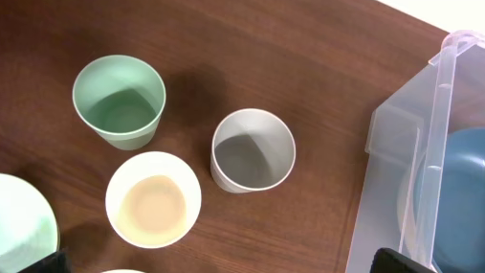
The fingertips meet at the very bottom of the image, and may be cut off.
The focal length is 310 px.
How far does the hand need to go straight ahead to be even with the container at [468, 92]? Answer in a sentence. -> The remaining forward travel before the fingers are even with the container at [468, 92] is 10.8 in.
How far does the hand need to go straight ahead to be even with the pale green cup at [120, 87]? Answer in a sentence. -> The remaining forward travel before the fingers are even with the pale green cup at [120, 87] is 9.7 in.
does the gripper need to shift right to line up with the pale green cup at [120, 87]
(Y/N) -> N
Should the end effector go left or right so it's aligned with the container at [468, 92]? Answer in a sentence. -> The lateral correction needed for the container at [468, 92] is to the right.
